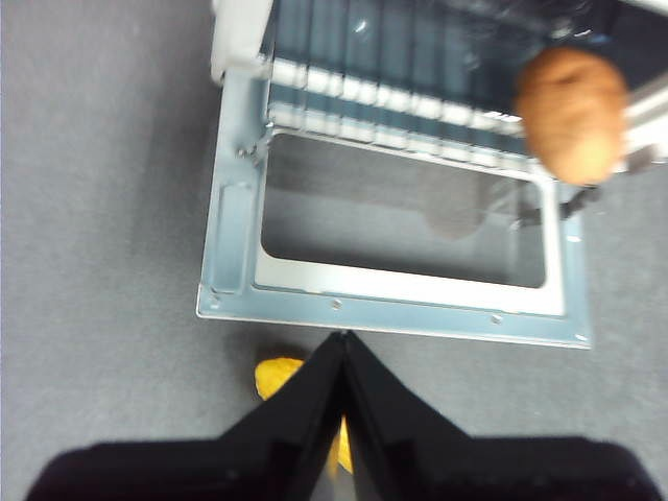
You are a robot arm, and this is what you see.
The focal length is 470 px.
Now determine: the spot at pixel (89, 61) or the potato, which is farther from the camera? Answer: the spot at pixel (89, 61)
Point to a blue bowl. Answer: not in frame
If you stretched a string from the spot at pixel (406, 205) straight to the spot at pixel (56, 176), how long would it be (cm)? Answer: around 24.9 cm
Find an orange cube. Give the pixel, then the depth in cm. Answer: no orange cube in this image
